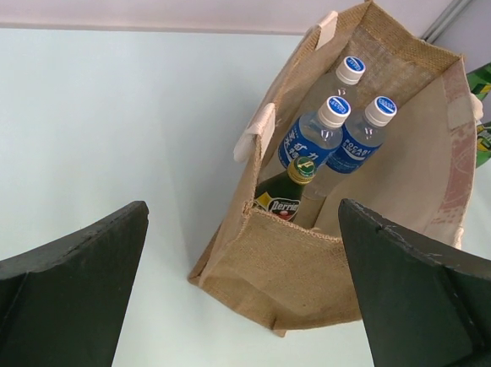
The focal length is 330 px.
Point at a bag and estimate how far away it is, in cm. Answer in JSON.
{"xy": [278, 272], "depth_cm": 30.0}
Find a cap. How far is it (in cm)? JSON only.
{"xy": [351, 69], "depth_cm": 40.1}
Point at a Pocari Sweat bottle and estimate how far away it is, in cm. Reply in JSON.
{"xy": [364, 126], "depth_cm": 40.2}
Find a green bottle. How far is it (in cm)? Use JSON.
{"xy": [482, 78], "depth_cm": 63.2}
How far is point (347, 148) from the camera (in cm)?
42.0
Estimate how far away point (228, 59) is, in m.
0.652
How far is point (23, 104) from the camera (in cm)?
49.2
